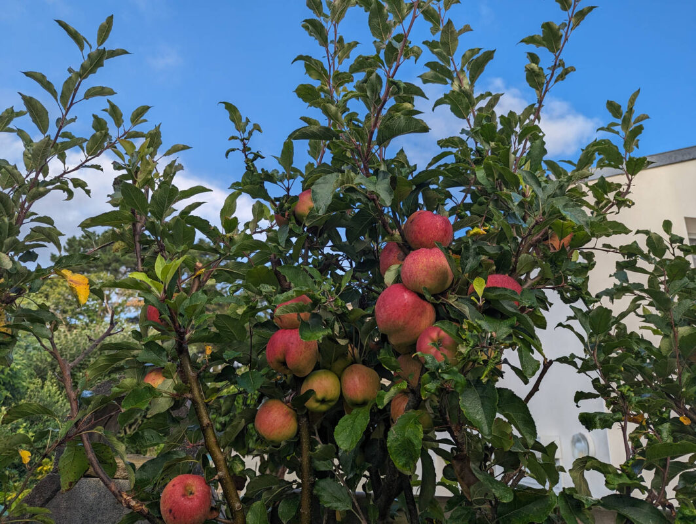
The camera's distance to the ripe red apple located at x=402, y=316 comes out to 96 cm.
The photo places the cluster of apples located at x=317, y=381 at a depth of 103 cm.
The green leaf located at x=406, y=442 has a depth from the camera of 86 cm.
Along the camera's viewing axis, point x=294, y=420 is 105 cm out.
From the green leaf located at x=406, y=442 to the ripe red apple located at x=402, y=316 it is 18 cm.
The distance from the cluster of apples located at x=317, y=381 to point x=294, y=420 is 7 cm.
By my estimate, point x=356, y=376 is 102 cm from the camera.
